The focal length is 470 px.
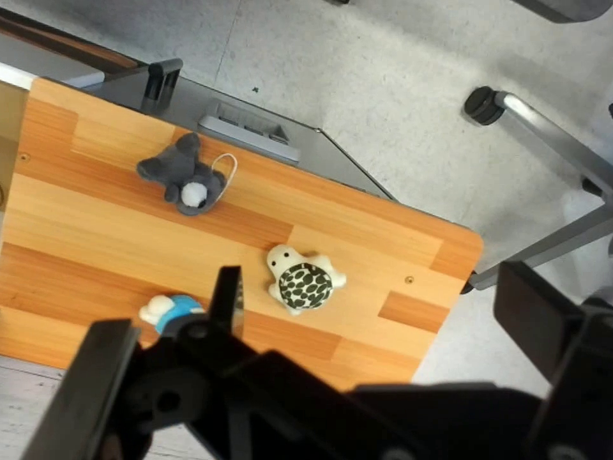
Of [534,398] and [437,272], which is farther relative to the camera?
[437,272]

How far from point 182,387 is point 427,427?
0.192ft

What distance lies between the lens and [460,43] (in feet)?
3.196

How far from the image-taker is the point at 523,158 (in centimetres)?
108.9

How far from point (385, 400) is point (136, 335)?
0.060 m

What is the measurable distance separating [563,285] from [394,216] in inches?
43.32

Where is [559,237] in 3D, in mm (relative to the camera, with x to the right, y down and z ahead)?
(607, 18, 1142)

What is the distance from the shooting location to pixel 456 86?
1.006 meters

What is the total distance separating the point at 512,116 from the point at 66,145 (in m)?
0.949

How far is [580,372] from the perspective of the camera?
0.298 ft

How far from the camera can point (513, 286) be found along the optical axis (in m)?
0.151

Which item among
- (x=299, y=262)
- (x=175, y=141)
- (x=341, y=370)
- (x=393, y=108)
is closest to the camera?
(x=175, y=141)

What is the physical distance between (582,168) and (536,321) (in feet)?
3.351

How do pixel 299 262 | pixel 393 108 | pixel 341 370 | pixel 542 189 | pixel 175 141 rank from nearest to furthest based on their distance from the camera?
1. pixel 175 141
2. pixel 299 262
3. pixel 341 370
4. pixel 393 108
5. pixel 542 189

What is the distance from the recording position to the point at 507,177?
1103 millimetres

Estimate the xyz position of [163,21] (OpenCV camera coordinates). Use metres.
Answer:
(-0.269, -0.393, 0.876)

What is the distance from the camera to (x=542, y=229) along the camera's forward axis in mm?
1173

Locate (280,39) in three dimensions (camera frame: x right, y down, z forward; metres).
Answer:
(-0.051, -0.372, 0.917)

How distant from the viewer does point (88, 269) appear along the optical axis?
38.8 centimetres

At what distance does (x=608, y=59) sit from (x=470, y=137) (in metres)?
0.336

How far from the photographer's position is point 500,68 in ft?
3.299

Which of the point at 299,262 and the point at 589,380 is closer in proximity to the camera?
the point at 589,380

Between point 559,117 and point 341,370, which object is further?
point 559,117
